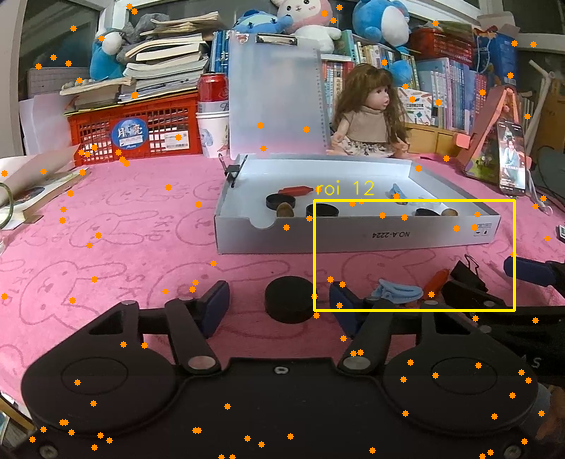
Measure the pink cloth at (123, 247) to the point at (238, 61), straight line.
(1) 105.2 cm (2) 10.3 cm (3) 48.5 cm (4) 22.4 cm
(3) 48.5 cm
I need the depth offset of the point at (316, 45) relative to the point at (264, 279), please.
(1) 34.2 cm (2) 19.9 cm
(1) 34.2 cm
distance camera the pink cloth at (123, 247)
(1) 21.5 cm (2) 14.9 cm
(1) 21.5 cm
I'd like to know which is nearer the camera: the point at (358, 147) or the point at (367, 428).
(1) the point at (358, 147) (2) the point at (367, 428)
(2) the point at (367, 428)
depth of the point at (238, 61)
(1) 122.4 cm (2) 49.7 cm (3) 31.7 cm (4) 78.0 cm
(2) 49.7 cm
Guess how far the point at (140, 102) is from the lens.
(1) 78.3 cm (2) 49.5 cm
(2) 49.5 cm
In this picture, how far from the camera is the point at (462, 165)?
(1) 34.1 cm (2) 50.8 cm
(2) 50.8 cm
